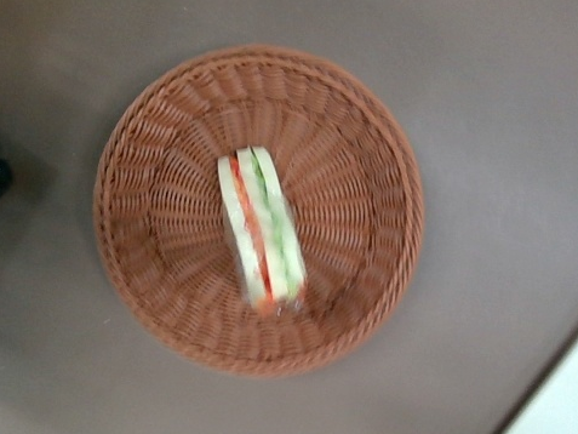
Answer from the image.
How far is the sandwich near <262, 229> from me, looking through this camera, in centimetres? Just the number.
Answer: 37.6
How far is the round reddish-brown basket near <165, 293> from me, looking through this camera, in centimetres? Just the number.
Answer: 46.3
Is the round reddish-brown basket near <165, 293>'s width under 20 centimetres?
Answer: No.
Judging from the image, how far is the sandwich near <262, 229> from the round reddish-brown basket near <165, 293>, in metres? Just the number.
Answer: 0.144
